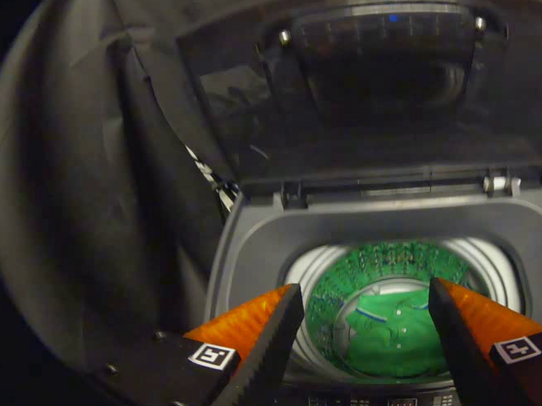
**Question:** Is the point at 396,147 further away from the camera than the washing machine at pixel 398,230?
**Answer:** No

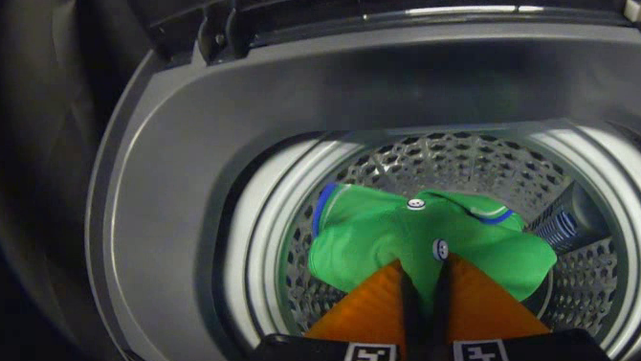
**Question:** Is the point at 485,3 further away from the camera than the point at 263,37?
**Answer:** No

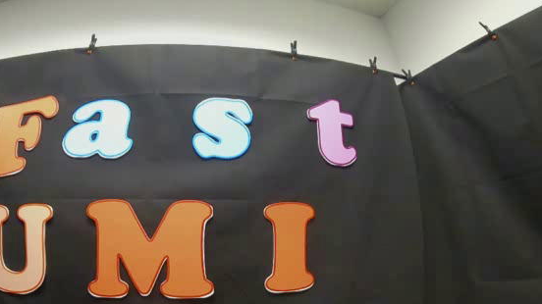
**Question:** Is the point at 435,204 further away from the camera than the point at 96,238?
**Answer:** Yes

